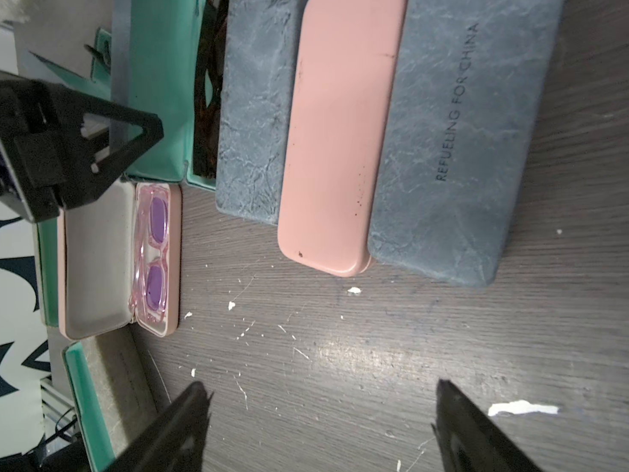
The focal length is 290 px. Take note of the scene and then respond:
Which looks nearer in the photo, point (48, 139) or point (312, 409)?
point (48, 139)

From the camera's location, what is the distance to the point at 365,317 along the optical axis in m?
0.209

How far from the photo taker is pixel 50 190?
0.172 meters

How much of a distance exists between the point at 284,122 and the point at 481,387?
0.200 metres

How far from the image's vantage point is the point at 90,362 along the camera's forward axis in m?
0.351

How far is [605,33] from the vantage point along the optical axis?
0.400ft

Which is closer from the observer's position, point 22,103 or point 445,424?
point 445,424

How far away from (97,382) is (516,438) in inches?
16.15

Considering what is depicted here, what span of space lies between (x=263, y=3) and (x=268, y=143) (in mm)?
90

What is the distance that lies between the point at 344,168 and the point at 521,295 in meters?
0.119

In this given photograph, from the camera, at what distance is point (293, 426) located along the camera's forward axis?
0.260 meters

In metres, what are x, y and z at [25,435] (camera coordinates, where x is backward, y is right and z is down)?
(-0.716, -0.666, 0.432)

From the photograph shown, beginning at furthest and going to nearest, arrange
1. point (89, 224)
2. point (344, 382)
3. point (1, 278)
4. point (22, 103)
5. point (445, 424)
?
1. point (1, 278)
2. point (89, 224)
3. point (344, 382)
4. point (22, 103)
5. point (445, 424)

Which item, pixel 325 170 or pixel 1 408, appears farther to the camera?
pixel 1 408

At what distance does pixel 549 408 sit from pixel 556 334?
0.123 ft

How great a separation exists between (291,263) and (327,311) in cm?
4.9

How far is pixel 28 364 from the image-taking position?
703 millimetres

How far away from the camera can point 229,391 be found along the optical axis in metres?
0.314

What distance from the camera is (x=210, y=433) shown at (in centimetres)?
34.3

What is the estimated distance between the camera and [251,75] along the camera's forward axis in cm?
21.3

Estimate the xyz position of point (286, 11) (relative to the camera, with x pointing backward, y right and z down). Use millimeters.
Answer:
(-189, -18, -139)

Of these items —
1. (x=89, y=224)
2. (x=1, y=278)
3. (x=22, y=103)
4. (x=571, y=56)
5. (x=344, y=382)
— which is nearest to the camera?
(x=571, y=56)

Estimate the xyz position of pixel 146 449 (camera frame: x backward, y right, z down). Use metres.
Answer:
(-0.070, -0.039, 0.046)
